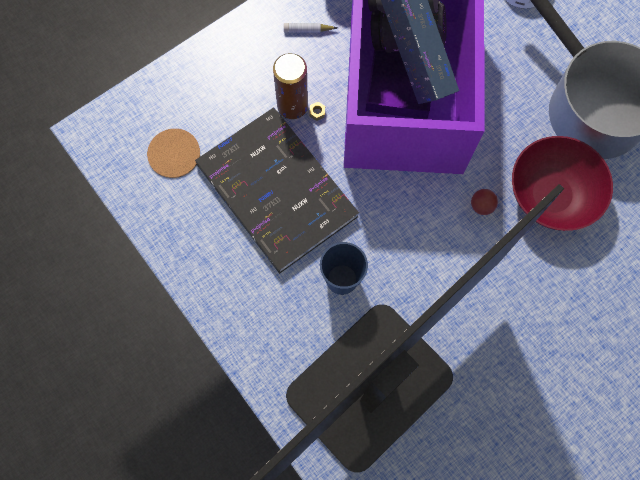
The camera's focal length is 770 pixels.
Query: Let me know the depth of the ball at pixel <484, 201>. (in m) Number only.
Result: 1.22
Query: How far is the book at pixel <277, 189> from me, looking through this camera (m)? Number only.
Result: 1.24
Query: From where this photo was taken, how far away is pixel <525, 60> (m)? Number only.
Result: 1.34
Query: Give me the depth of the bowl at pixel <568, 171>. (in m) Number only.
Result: 1.27
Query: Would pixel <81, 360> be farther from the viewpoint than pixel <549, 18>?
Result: yes
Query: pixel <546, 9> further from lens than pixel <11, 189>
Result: no
